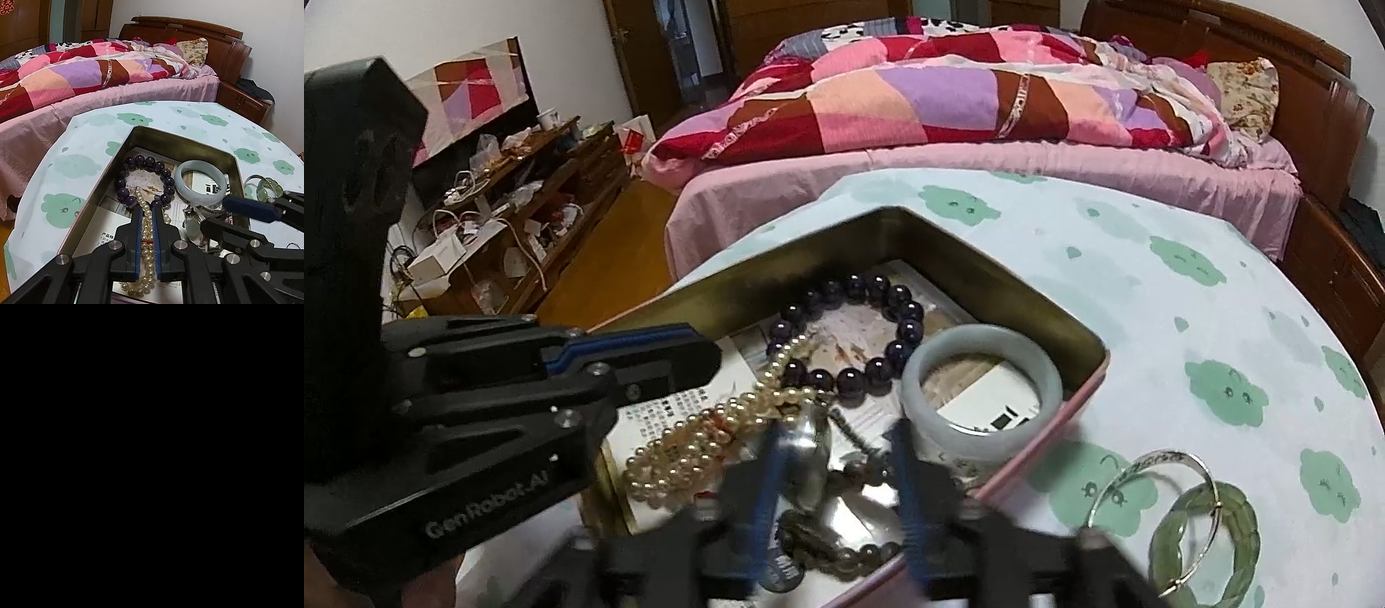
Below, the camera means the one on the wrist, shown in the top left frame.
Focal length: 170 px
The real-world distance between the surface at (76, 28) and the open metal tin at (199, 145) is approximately 3387mm.
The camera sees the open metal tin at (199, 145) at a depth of 226mm.
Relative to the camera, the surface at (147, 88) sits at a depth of 970mm.
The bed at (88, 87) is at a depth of 745mm.
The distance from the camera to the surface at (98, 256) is 64mm.
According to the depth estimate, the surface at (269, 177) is 241mm from the camera.
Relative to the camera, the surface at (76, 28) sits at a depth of 2292mm.
